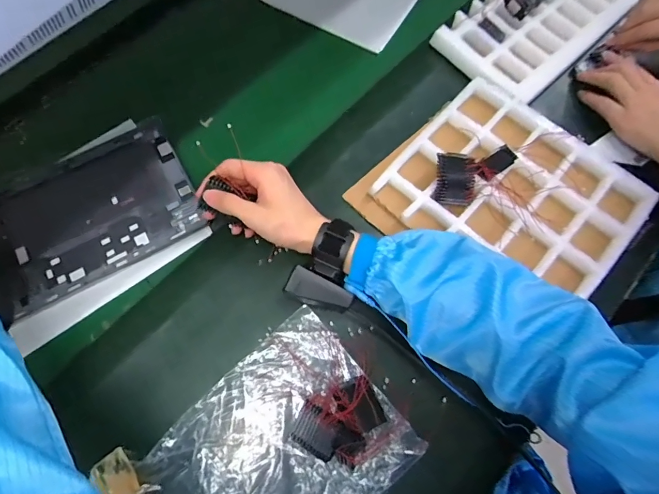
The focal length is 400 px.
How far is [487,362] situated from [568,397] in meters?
0.077

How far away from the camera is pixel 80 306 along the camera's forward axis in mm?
428

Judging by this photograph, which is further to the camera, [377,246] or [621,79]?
[621,79]

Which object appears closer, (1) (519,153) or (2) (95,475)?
(2) (95,475)

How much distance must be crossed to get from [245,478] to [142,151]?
1.296 feet

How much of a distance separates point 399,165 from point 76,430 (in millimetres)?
433

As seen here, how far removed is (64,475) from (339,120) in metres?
0.449

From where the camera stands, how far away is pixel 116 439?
1.275 feet

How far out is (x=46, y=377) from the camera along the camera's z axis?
15.60 inches

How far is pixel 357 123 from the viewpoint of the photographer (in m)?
0.524

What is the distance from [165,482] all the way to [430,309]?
0.298 meters

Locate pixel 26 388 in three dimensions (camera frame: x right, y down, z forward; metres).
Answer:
(-0.236, 0.110, 0.308)

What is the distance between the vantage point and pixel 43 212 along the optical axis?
47.3 centimetres

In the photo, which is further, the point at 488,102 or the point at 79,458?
the point at 488,102

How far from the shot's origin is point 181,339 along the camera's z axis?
41.5 cm

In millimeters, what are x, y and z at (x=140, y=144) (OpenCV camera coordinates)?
(-240, -130, 504)

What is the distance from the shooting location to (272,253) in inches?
17.52

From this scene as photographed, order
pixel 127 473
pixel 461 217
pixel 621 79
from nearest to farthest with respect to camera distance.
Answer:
pixel 127 473, pixel 461 217, pixel 621 79

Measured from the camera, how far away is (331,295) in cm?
40.2

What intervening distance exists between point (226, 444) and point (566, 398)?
1.004 feet

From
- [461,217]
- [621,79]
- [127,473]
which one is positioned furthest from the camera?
[621,79]

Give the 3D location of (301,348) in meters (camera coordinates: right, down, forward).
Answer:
(-0.030, 0.107, 0.419)

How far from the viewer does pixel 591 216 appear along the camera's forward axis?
0.458 metres
